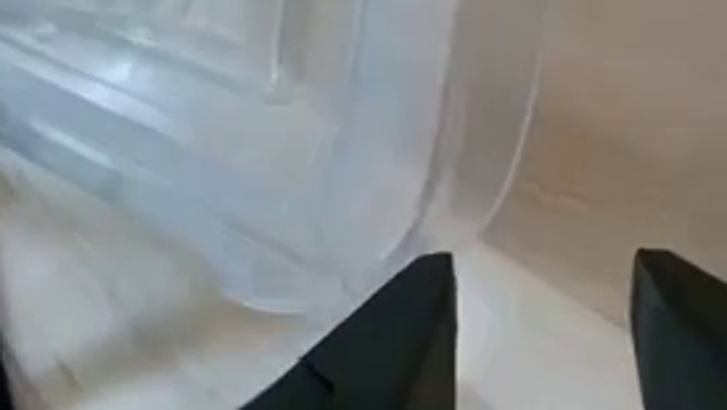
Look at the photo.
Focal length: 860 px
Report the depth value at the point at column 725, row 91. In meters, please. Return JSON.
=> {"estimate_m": 0.118}
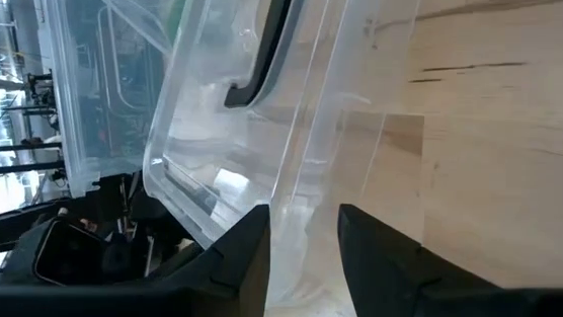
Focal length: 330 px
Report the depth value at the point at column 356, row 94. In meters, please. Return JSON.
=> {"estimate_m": 0.188}
